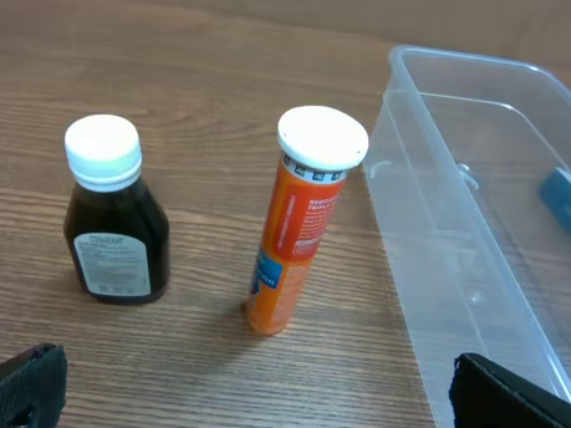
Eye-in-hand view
Sweeping your eyes across from the right edge, would the white cap at (x=102, y=142) be seen after or before the midpoint?
Answer: After
If this photo were rotated 180 degrees, would the brown bottle at (x=116, y=222) end up right of centre?
Answer: Yes
